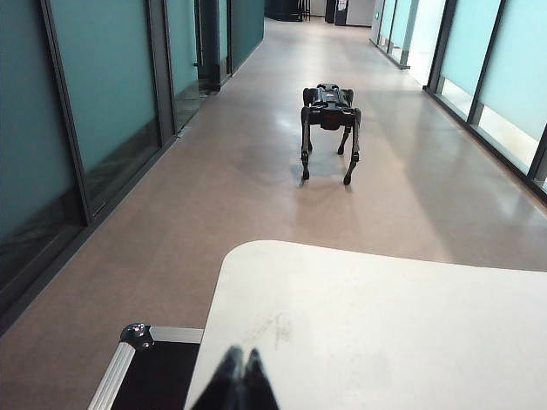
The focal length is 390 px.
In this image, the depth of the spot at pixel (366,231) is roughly 1.864 m.
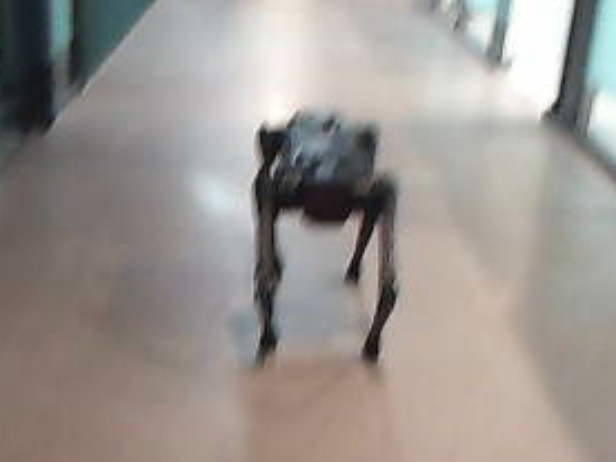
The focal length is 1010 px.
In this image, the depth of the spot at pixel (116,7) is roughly 5.304 m.
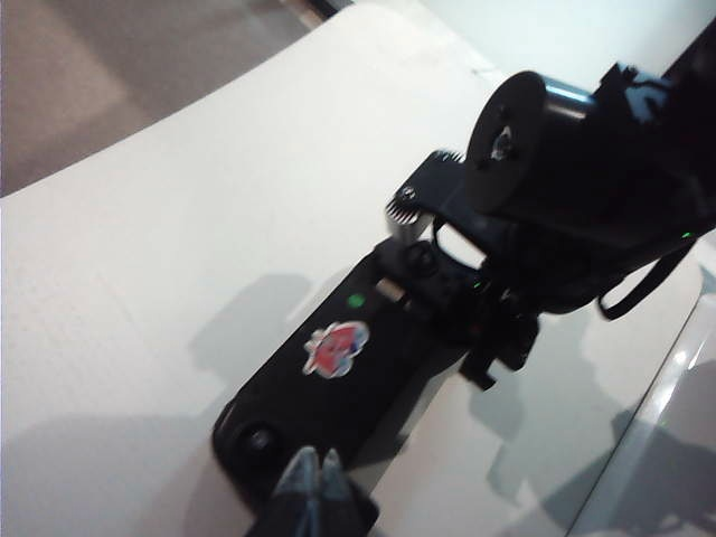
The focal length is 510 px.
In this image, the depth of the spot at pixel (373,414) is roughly 0.330 m.
